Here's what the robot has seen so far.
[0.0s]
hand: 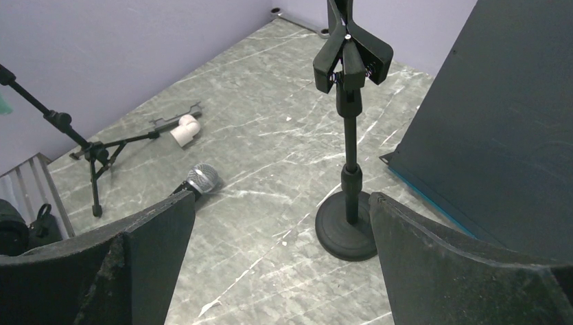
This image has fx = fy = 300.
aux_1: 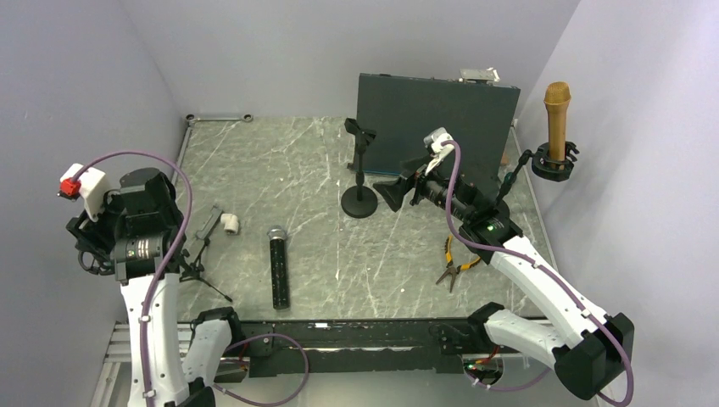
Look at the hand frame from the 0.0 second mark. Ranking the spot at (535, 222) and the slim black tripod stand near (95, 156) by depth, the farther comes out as the slim black tripod stand near (95, 156).
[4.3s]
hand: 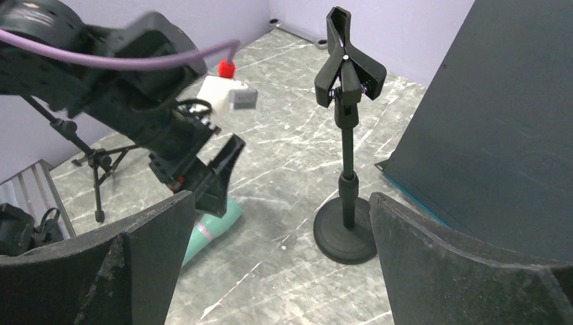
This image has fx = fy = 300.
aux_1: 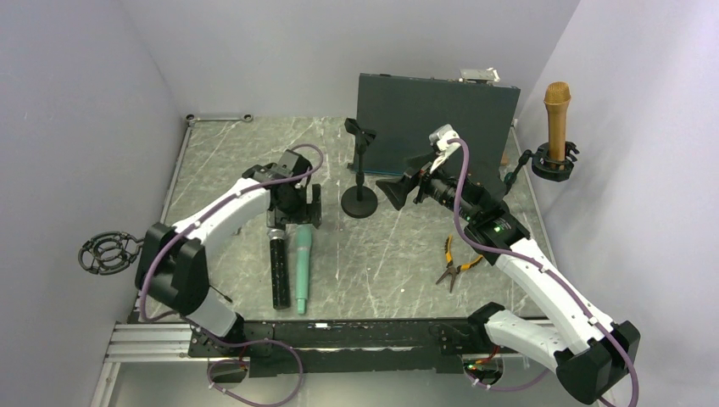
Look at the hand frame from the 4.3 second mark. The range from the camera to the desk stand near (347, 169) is 332 mm.
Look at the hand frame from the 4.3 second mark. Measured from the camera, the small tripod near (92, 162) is 564 mm away.
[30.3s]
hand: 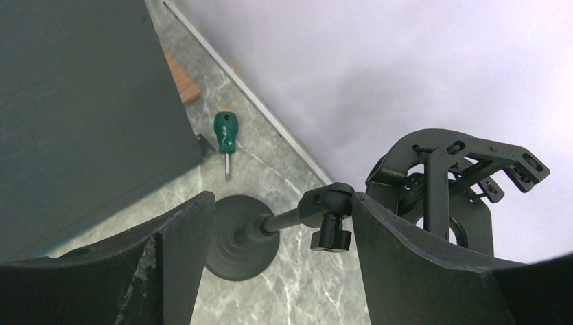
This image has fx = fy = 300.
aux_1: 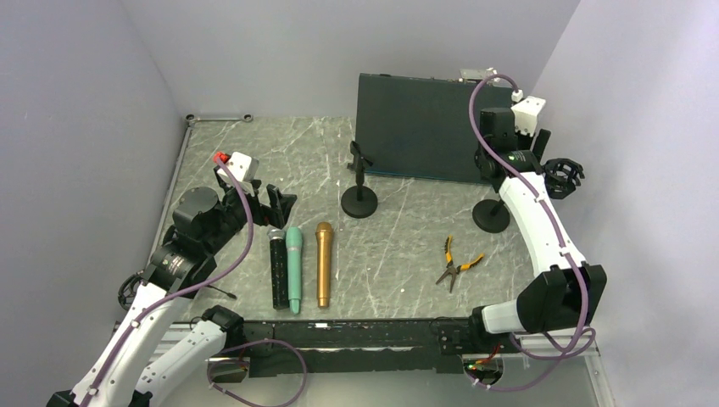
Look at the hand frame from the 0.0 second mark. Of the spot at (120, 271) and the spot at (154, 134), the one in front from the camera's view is the spot at (120, 271).
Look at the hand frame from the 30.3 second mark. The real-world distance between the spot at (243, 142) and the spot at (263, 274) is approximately 186 mm.
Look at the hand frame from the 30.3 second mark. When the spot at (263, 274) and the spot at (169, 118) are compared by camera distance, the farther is the spot at (263, 274).
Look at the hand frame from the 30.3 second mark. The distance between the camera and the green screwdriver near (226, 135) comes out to 408 mm.
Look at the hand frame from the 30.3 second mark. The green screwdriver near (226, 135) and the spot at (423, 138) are 290 mm apart.
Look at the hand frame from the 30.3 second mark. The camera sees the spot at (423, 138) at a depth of 167 mm.
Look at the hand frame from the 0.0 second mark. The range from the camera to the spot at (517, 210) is 338 mm.
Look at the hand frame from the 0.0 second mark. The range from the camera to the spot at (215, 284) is 433 mm.
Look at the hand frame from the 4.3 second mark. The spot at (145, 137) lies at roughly 313 mm from the camera.
